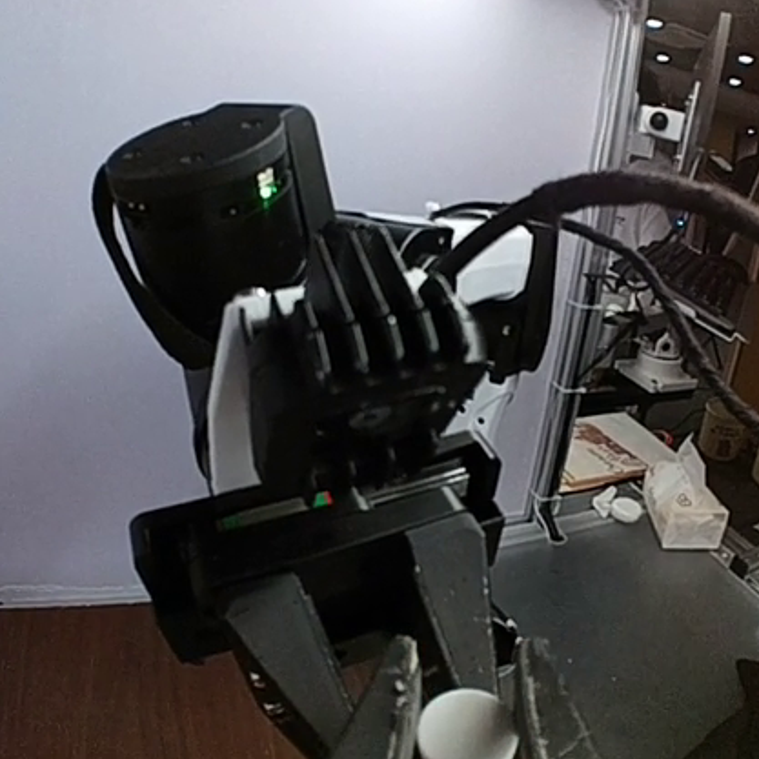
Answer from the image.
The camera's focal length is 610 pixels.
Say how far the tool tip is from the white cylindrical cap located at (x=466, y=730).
Something like 2.5 cm.
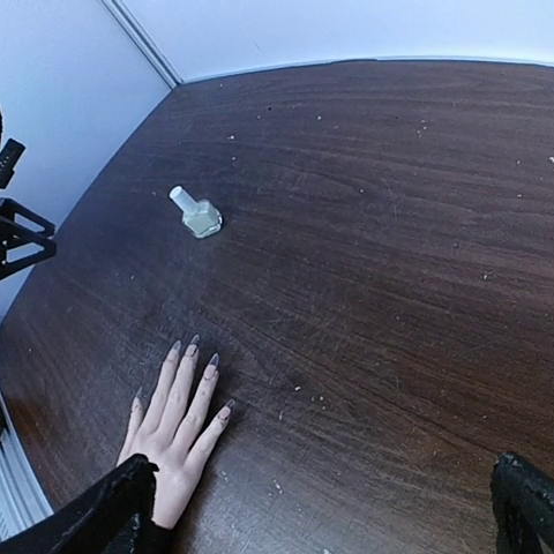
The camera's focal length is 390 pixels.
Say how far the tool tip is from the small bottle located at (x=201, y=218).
Something like 35.7 cm.
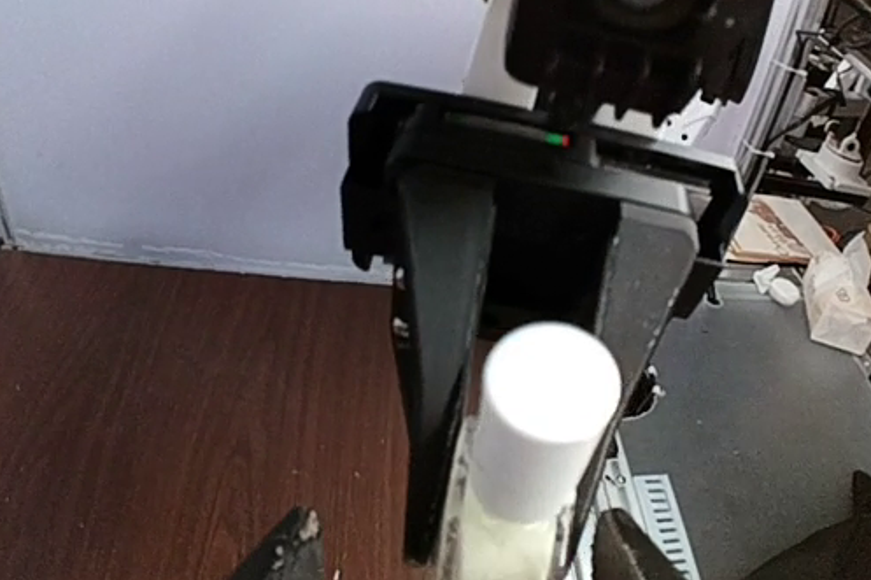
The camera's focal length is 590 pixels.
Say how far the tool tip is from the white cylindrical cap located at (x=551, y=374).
Something like 4.7 cm.
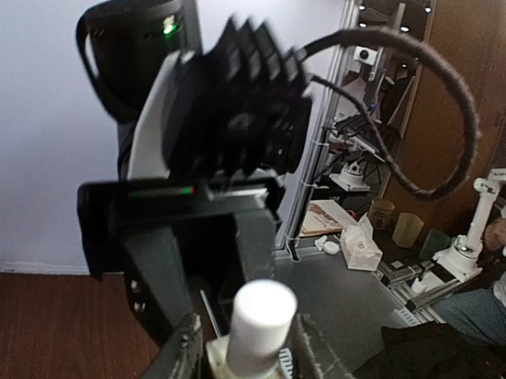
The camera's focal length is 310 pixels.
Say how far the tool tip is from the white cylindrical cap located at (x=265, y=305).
Something like 2.9 cm.
